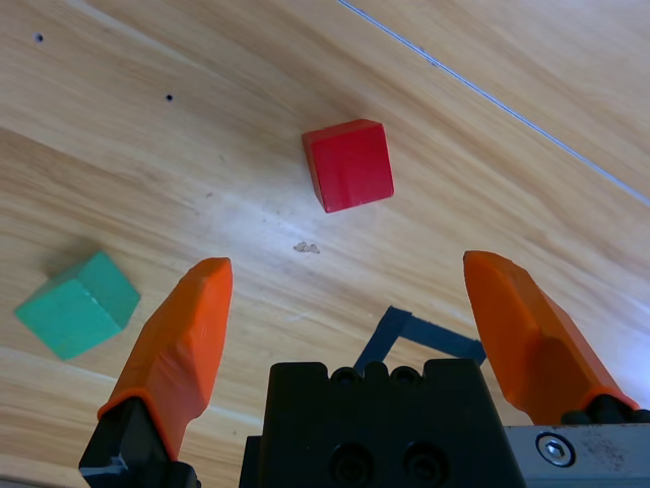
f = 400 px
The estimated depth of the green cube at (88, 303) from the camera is 21.6 centimetres.
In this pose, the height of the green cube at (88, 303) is 4.1 centimetres.
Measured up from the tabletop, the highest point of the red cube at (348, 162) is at 4.0 centimetres.
